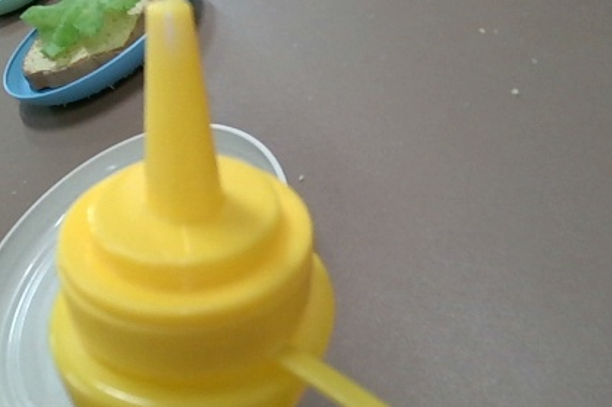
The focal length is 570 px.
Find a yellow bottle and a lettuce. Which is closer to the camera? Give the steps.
Yellow bottle: pixel (192, 273), depth ≈ 7.1 cm
Lettuce: pixel (75, 18), depth ≈ 48.4 cm
Comparison: 7.1 < 48.4
Answer: yellow bottle
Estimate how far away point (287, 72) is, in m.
0.377
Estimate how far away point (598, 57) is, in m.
0.271
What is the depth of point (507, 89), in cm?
28.3
